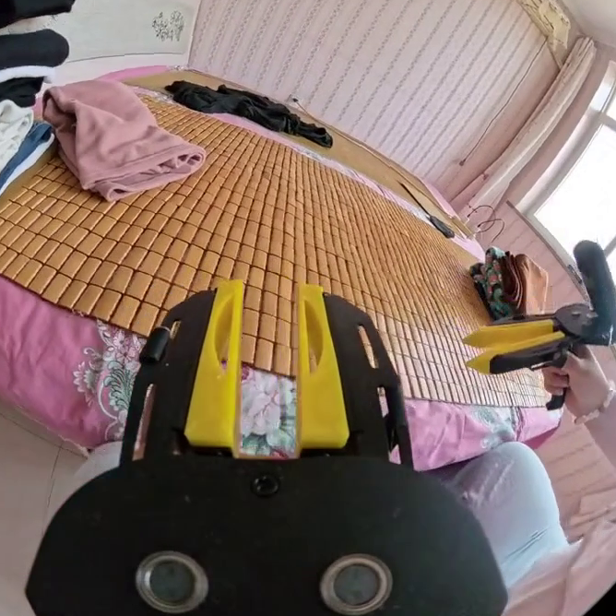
How far away from the viewer does pixel <420, 458> sit? Answer: The distance between the camera and pixel <420, 458> comes out to 36.2cm.
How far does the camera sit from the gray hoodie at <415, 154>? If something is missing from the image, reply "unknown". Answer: unknown
What depth would a depth sensor at the camera report for the black garment at <249, 106>? If something is missing from the image, reply "unknown". Answer: The black garment at <249, 106> is at a depth of 83.9cm.
Let me know the depth of pixel <137, 334>. Answer: In camera coordinates, pixel <137, 334> has a depth of 25.1cm.
Find the bamboo mat. Give the pixel, then the depth in centimetres. If something is missing from the image, reply "unknown". Answer: <310, 217>, 59.3cm
